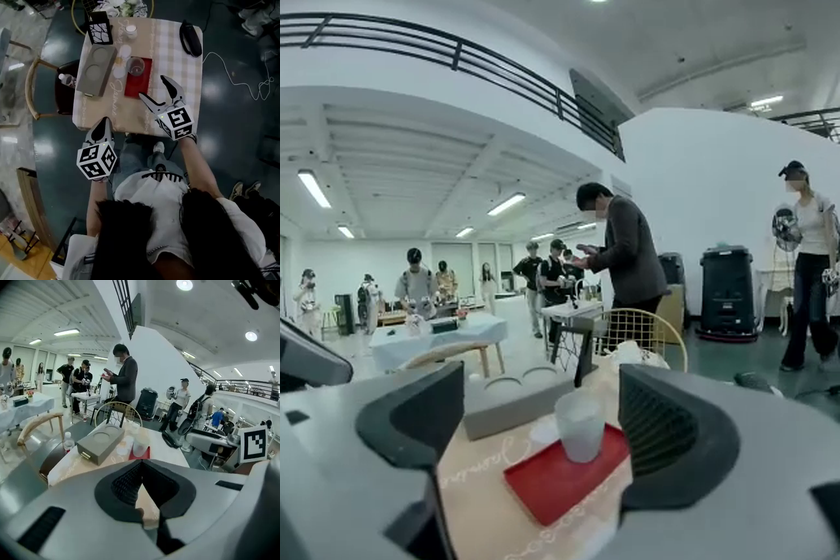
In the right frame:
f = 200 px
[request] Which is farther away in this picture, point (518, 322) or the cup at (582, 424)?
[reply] Point (518, 322), I'd say.
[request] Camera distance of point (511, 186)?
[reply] That's 2.98 m.
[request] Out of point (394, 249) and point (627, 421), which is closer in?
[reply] That's point (627, 421).
